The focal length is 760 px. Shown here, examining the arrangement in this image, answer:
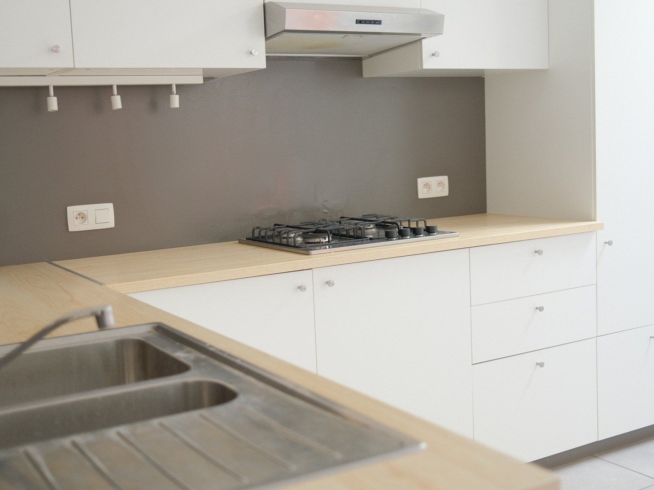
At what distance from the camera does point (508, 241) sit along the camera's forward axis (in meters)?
2.69

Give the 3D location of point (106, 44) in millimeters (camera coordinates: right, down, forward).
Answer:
(-644, -587, 2215)

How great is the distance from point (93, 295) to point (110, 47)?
2.68 ft

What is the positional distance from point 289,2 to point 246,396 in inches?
71.1

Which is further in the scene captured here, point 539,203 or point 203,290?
point 539,203

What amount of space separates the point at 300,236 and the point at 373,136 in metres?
0.82

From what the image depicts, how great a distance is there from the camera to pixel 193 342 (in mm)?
1261

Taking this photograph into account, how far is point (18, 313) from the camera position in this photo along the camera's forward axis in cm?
164

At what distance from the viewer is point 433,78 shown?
3.28 m

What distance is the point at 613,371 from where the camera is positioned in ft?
9.84

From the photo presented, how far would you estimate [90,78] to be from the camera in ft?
7.91

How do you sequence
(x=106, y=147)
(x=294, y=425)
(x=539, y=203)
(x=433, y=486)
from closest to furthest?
1. (x=433, y=486)
2. (x=294, y=425)
3. (x=106, y=147)
4. (x=539, y=203)

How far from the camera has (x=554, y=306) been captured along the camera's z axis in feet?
9.26

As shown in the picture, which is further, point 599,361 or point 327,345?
point 599,361

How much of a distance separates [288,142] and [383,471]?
2.30m

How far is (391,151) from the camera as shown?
3.20 m

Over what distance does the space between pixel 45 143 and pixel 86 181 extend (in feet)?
0.60

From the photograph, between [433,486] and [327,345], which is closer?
[433,486]

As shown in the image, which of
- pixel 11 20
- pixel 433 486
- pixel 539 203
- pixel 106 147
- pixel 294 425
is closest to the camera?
pixel 433 486

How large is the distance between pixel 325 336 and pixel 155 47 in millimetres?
1021

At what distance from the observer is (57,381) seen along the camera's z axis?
4.35ft

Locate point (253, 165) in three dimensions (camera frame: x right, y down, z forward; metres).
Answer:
(-0.28, -0.30, 2.88)

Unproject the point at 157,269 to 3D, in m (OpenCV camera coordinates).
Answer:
(-0.50, 0.07, 2.23)
